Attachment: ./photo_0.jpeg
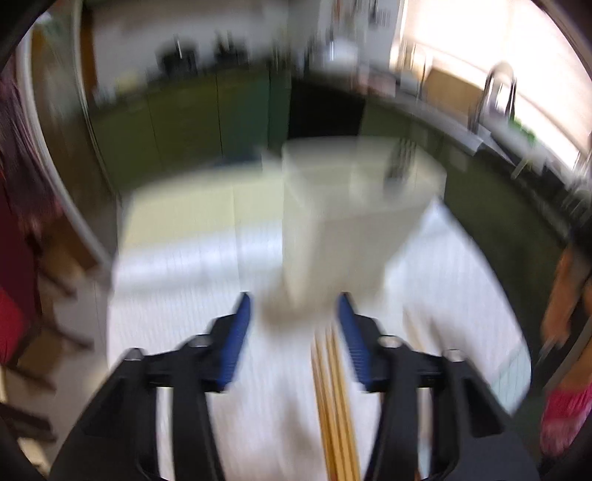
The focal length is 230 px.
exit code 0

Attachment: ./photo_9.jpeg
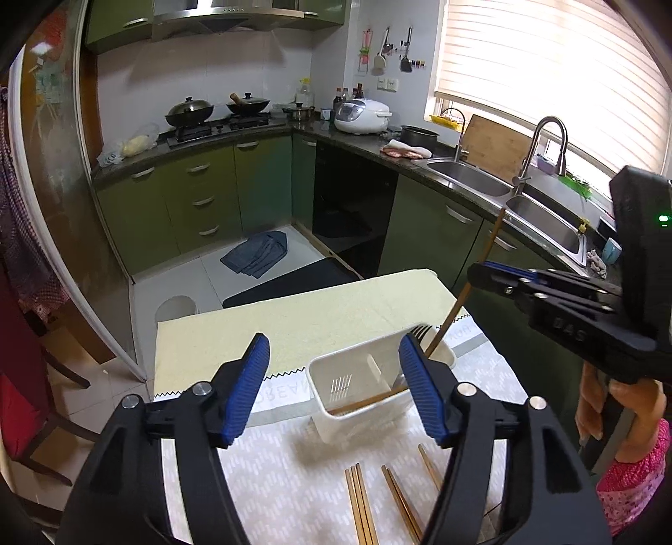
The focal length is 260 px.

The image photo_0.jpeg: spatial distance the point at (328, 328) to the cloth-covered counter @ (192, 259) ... 201mm.
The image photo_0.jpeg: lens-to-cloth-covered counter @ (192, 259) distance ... 295mm.
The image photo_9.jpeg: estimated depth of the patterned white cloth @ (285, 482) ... 248mm.
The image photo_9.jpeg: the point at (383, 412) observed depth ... 238mm.
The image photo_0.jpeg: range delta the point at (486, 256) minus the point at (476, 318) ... 398mm.
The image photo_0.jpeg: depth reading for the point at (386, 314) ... 262mm.
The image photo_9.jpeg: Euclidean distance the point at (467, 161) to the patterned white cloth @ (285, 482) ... 1462mm.
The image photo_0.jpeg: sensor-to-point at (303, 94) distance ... 1172mm.
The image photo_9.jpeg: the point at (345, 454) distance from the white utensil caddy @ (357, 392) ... 95mm.
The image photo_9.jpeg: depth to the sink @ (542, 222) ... 738mm.
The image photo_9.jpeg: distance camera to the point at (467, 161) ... 1139mm.
